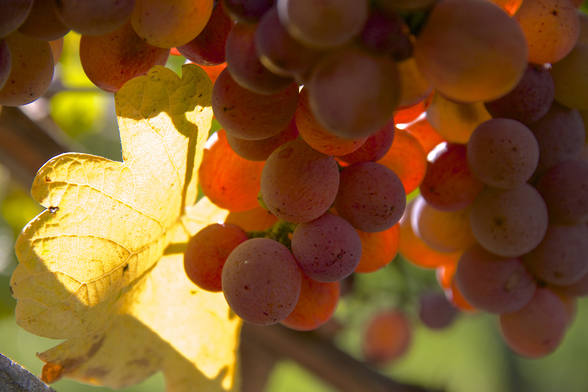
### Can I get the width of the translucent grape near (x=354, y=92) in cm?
1.6 cm

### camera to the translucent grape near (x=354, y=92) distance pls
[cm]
9.5 cm

